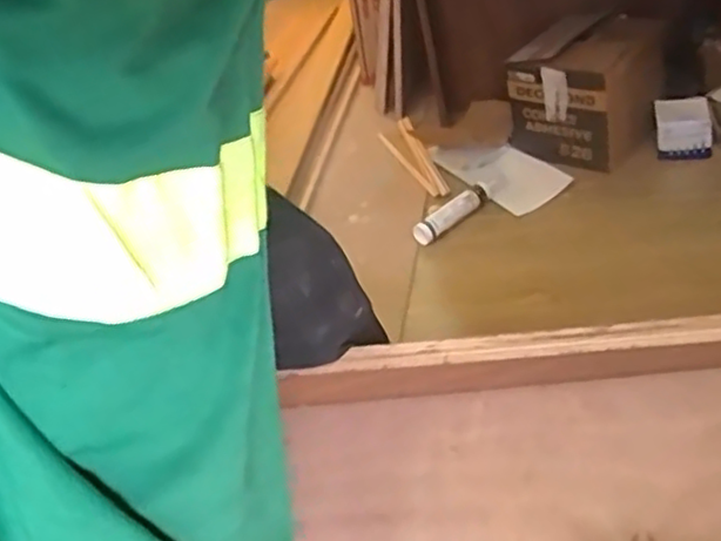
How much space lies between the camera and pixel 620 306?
4.296 ft

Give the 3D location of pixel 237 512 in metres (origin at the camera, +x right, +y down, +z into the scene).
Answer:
(-0.044, 0.089, 0.287)

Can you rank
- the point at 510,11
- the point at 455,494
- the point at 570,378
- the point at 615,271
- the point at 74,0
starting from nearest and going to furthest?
the point at 74,0 < the point at 455,494 < the point at 570,378 < the point at 615,271 < the point at 510,11

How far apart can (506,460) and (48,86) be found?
0.54 m

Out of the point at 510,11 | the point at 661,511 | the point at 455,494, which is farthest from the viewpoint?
the point at 510,11

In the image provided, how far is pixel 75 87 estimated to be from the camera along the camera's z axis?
0.680 feet

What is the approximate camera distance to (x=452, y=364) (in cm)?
73.3

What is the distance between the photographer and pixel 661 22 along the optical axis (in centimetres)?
167.8

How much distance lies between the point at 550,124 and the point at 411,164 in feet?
1.23

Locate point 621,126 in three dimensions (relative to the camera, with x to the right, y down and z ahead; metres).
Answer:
(0.595, -0.327, 1.579)

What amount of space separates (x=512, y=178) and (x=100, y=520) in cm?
155.9

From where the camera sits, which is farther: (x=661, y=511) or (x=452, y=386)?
(x=452, y=386)

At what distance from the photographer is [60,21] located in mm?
200

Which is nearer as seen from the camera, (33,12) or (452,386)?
(33,12)

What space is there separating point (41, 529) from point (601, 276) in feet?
4.15

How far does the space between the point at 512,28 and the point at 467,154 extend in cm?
33.7

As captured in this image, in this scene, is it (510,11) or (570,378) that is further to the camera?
(510,11)

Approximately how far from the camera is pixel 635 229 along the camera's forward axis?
4.981 ft

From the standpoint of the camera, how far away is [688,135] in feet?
5.07

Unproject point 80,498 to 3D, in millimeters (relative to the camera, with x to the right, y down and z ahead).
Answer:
(-91, 75, 263)

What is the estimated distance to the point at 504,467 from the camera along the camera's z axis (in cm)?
64.8

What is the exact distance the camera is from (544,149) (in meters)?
1.70
